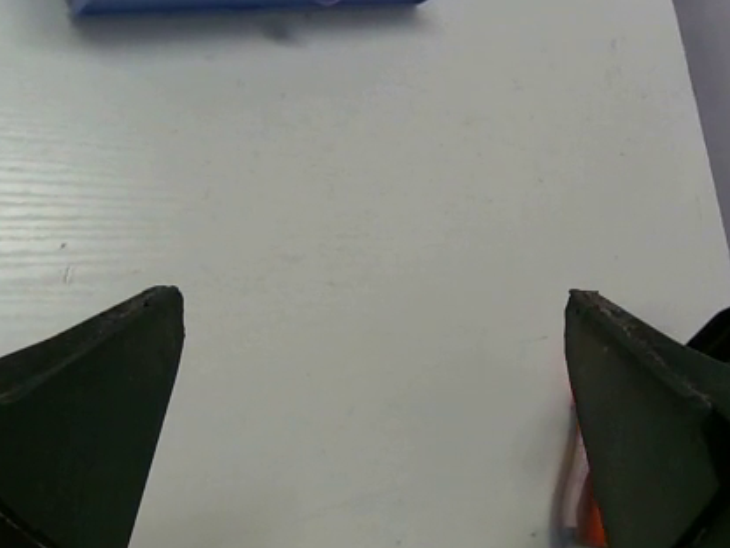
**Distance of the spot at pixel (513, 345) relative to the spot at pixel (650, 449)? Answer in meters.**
Straight line: 0.335 m.

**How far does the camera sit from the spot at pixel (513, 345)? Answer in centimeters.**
Roughly 42.9 cm.

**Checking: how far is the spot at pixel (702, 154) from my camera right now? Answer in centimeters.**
The depth is 69.2 cm.

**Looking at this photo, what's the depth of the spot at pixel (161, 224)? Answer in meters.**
Maybe 0.290 m.

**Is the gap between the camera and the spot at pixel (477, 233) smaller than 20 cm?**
No

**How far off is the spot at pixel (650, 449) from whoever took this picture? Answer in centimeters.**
Close to 9.9 cm.

